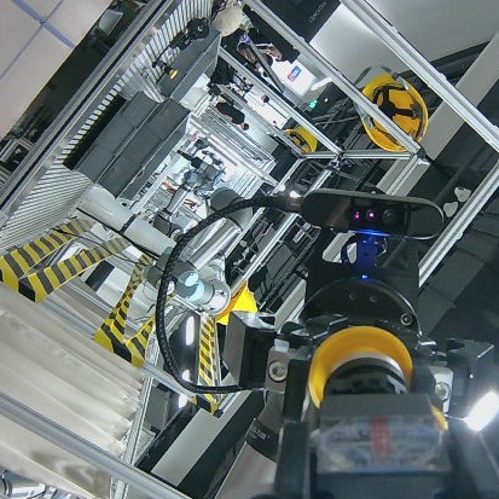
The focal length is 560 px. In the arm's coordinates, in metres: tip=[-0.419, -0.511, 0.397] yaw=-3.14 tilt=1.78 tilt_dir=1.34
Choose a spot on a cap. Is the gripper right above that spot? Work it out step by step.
Cap: pixel (360, 364)
Going straight down, the gripper lands at: (321, 413)
Gap right in the picture ~ -0.001 m
Gap up in the picture ~ -0.040 m, after correcting for the viewing angle (in raw pixels, the point is above the landing spot)
Picture right, in the arm's axes = (cos(yaw), sin(yaw)) = (cos(-3.14), sin(-3.14)) = (-1.000, -0.002)
Picture up, in the arm's axes = (-sin(yaw), cos(yaw)) = (0.002, -1.000)
Move = gap right * picture right + gap up * picture up = -0.001 * (-1.000, -0.002) + (-0.040) * (0.002, -1.000) = (0.001, 0.040) m
Goal = tip + move = (-0.419, -0.511) + (0.001, 0.040) = (-0.418, -0.471) m
Distance to move = sqrt(0.001**2 + 0.040**2) = 0.040 m
Lined up (within 0.02 m)? 0.040 >= 0.02, so no
